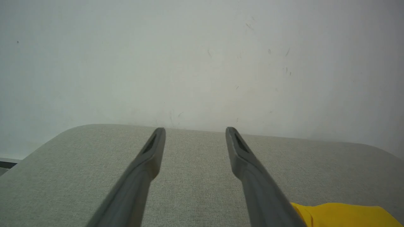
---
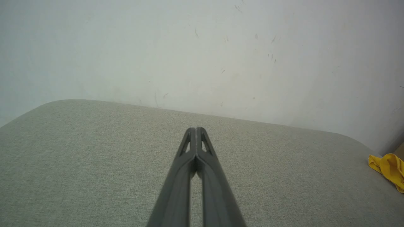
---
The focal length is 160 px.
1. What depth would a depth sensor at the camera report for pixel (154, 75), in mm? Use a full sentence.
Pixel (154, 75) is at a depth of 579 mm.
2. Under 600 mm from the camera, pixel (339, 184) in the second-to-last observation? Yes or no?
Yes.
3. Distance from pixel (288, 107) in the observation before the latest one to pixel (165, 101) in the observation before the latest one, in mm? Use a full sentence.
Going straight from pixel (165, 101) in the observation before the latest one to pixel (288, 107) in the observation before the latest one covers 481 mm.
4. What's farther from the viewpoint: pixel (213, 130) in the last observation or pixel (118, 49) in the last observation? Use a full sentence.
Given pixel (213, 130) in the last observation and pixel (118, 49) in the last observation, the farther one from the lens is pixel (118, 49) in the last observation.
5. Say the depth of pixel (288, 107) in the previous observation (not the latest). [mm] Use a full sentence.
Looking through the camera, pixel (288, 107) in the previous observation (not the latest) is about 605 mm away.
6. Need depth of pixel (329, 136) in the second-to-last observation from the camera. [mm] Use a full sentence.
Measured from the camera, pixel (329, 136) in the second-to-last observation is 664 mm away.
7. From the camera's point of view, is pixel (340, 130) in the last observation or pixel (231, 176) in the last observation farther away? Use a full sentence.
Looking at pixel (231, 176) in the last observation and pixel (340, 130) in the last observation, the one further back is pixel (340, 130) in the last observation.
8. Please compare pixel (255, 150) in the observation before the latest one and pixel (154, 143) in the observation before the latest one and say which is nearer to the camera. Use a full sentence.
Between pixel (154, 143) in the observation before the latest one and pixel (255, 150) in the observation before the latest one, the nearer to the camera turns out to be pixel (154, 143) in the observation before the latest one.
